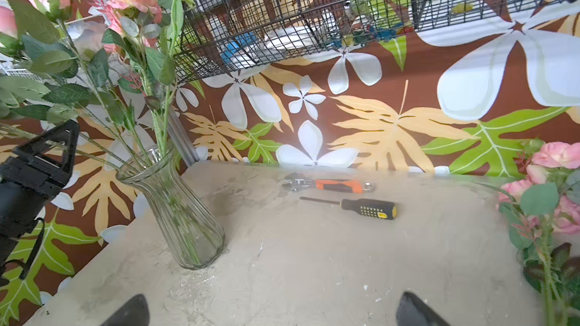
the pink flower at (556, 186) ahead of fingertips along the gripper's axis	8.3 in
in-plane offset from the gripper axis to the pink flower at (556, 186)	13.7 in to the right, 3.1 in down
